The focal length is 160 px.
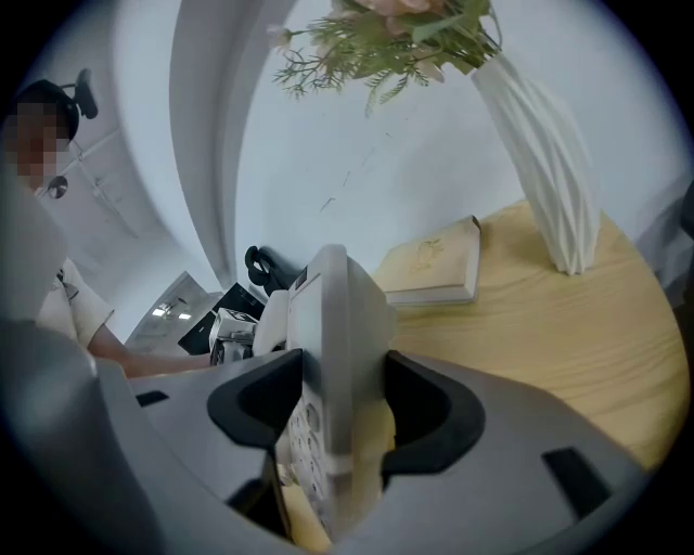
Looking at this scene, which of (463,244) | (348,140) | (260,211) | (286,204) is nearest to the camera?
(463,244)

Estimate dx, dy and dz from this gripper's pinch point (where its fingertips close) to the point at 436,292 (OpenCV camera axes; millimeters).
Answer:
(130, -29, 100)

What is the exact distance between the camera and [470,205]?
0.259 meters

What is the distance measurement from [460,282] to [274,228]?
657mm

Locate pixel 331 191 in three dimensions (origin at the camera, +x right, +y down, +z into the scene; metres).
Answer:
(-0.038, -0.212, 0.390)

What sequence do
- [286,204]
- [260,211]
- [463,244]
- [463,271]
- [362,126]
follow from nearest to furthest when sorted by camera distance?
[463,271] < [463,244] < [362,126] < [286,204] < [260,211]

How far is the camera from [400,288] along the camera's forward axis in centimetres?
25.5

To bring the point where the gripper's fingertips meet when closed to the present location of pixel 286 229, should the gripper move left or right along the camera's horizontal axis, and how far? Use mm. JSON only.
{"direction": "left", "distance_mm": 220}

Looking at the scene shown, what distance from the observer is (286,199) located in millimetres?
482

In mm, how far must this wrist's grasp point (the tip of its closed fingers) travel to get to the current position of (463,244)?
224

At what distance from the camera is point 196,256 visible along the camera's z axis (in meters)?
1.151

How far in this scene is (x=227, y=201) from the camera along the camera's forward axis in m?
0.653

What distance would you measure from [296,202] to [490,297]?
0.518 meters

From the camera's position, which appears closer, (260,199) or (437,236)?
(437,236)

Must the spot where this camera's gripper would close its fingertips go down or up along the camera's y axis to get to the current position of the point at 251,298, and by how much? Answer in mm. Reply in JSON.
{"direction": "down", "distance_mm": 196}

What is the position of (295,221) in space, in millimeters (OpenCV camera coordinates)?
(-176, -184, 542)

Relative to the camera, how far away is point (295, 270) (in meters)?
0.813

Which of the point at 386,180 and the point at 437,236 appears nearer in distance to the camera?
the point at 437,236

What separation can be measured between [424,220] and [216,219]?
3.653ft

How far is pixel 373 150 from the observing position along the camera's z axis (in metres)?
0.273

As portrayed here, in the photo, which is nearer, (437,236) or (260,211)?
(437,236)

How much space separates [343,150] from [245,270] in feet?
4.482

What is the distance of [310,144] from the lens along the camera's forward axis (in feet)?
1.029

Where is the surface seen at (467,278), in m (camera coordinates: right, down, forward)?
(0.153, 0.004, 0.178)

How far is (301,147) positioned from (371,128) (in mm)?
177

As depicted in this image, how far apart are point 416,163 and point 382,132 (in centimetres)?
8.5

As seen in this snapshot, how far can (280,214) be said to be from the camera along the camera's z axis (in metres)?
0.548
